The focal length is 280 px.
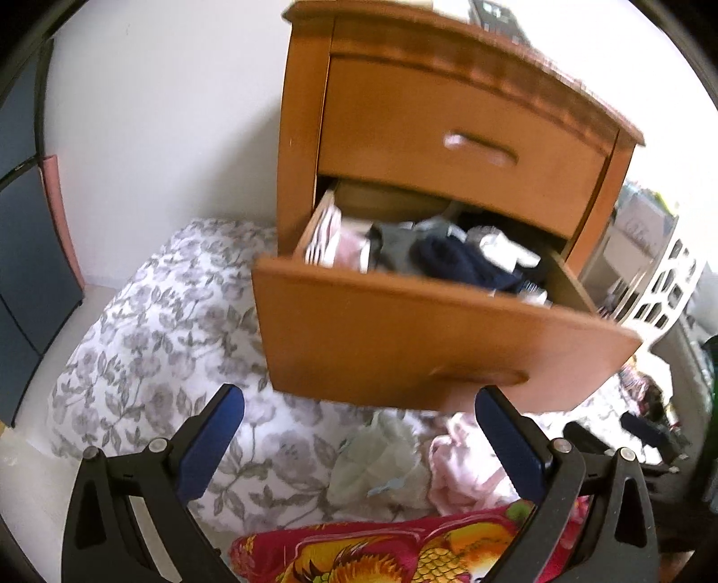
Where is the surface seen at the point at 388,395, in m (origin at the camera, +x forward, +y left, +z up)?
(0.244, -0.028, -0.080)

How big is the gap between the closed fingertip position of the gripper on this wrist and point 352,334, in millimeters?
61

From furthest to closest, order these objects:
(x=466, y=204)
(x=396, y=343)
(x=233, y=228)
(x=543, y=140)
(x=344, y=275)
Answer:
(x=233, y=228) → (x=466, y=204) → (x=543, y=140) → (x=396, y=343) → (x=344, y=275)

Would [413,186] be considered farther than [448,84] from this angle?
Yes

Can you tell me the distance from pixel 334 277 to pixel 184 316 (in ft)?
1.424

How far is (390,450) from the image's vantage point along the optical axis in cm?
29.8

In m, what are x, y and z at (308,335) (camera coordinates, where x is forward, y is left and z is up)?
(0.193, 0.035, -0.019)

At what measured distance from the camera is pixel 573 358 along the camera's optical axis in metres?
0.194

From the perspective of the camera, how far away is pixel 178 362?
0.381 meters

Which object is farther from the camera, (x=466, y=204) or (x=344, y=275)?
(x=466, y=204)

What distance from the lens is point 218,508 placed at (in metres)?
0.241

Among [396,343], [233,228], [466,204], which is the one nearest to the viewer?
[396,343]

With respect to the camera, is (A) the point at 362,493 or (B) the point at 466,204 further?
(B) the point at 466,204

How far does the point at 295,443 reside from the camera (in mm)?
331

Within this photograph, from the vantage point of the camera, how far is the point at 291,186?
306mm

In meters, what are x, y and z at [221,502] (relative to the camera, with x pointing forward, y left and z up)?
(0.249, 0.170, -0.242)

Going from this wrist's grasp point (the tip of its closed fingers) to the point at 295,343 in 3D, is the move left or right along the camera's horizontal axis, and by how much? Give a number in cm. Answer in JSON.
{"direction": "left", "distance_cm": 4.6}

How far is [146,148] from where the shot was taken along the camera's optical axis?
582mm

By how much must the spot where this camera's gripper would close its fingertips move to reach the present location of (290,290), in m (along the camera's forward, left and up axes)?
(0.035, 0.041, 0.046)

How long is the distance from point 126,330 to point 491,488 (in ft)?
2.187

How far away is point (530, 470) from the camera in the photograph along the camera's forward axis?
0.060 meters

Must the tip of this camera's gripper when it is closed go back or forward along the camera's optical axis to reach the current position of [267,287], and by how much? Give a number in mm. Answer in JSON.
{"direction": "forward", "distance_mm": 34}

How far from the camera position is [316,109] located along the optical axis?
24.1cm

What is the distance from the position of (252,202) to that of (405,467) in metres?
0.752

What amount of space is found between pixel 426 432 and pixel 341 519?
175mm

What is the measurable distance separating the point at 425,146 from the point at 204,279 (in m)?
0.506

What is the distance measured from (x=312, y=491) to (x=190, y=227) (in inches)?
29.90
